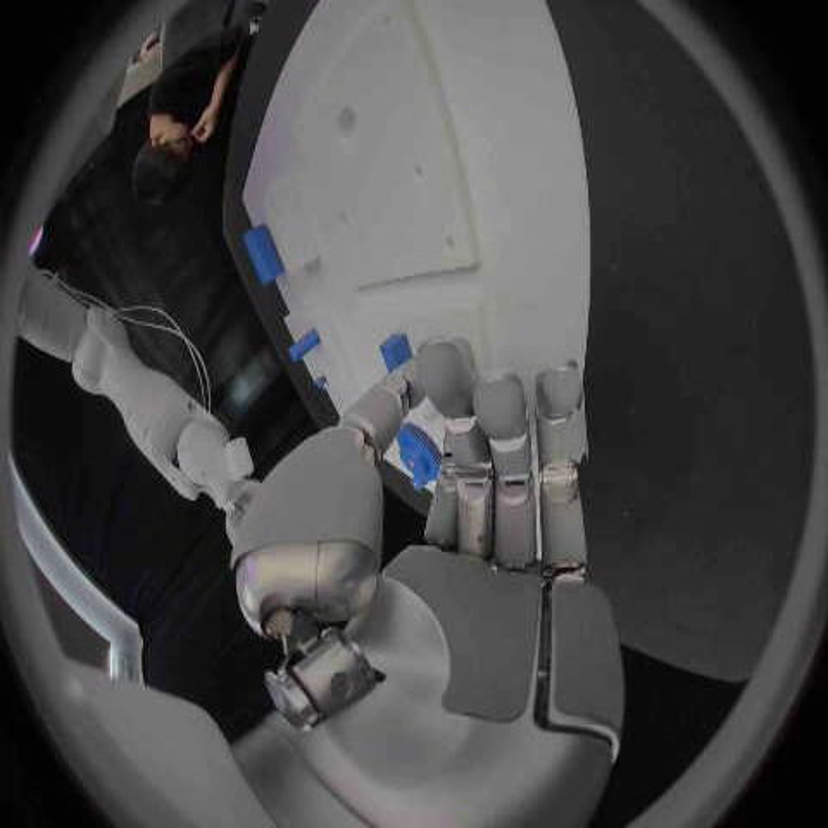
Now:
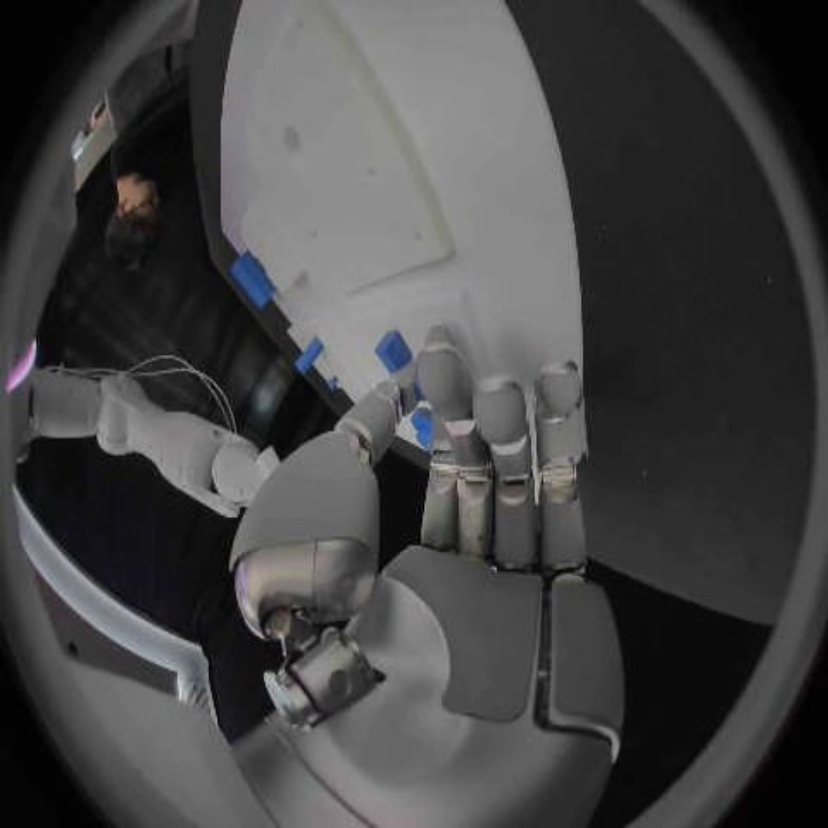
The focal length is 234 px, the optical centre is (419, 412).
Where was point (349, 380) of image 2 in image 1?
[338, 382]
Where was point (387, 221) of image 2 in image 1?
[421, 220]
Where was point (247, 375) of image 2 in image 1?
[230, 360]
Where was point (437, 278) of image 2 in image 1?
[455, 288]
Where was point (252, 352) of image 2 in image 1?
[239, 338]
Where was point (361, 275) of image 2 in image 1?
[380, 269]
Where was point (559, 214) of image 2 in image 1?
[579, 249]
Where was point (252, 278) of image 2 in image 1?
[262, 253]
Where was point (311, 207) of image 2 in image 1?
[346, 191]
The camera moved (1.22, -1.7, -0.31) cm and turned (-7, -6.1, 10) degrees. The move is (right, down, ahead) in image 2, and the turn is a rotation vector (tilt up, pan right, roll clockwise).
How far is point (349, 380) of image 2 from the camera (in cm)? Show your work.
Same point in image 1: (338, 382)
Lens distortion: small
With the camera's turn undone = (338, 382) rotated by (7, 6.1, -10) degrees = (357, 366)
Shift in y = 366 - 380 = -14 px
Pixels from centre = 366 - 412 = -46 px
Depth = (focal length * move down - pixels from centre * move ahead) / shift = (234 * (-1.7) - (-46) * (-0.31)) / (-14) = (-397.8 - 14.26) / (-14) = -412.06 / (-14) = 29.4 cm
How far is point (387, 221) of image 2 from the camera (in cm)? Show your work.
Same point in image 1: (421, 220)
Lens distortion: too large to triangulate
Estimated depth ≈ 9.5 cm
